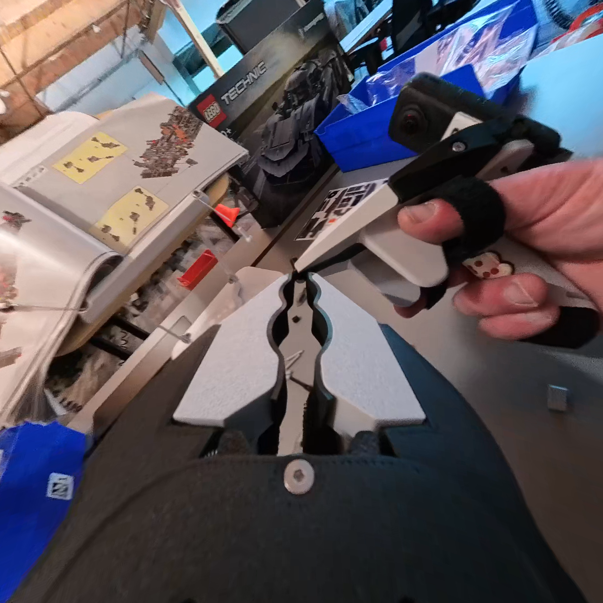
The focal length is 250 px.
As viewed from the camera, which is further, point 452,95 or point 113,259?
point 113,259

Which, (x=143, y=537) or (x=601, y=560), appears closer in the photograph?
(x=143, y=537)

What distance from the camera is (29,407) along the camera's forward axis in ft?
0.922

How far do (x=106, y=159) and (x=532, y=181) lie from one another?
0.464 meters

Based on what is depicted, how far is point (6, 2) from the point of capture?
11.058 feet

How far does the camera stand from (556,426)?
0.158 m

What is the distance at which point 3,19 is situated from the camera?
3450mm

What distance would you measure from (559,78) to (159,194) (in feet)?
1.909

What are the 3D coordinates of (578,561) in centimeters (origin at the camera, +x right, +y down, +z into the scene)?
(13.8, 12.9, 12.6)

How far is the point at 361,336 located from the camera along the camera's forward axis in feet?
0.292

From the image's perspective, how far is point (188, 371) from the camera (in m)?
0.076

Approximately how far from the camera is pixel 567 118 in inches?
11.99

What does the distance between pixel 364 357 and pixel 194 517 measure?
0.057 meters

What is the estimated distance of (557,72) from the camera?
1.209 ft

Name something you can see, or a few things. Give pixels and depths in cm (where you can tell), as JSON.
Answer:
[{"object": "open instruction booklet", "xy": [130, 169], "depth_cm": 34.9}, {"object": "sticker sheet", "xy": [342, 209]}]

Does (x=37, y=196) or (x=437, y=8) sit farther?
(x=437, y=8)

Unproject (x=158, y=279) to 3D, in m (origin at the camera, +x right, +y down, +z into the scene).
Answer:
(-2.093, -0.328, 3.693)

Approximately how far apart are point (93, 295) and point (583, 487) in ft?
1.401
